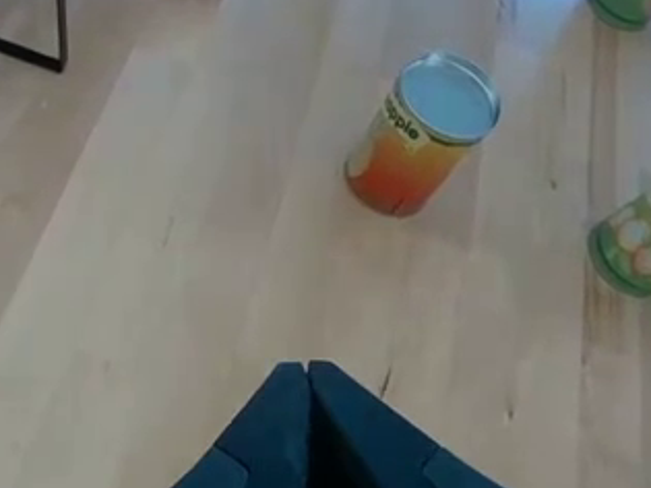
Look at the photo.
Question: Let me know the depth of the point at x=428, y=305. Answer in cm.
Answer: 47.6cm.

Question: Please tell me the depth of the point at x=143, y=261 as seen from the camera. Answer in cm.
Answer: 42.2cm.

Question: Could you work out the distance between the point at x=428, y=305 and the point at x=631, y=273 in cm?
Answer: 15.8cm.

Question: Taking depth into account, what's the distance between the point at x=503, y=214 and the point at x=98, y=197 in cm?
Answer: 30.3cm.

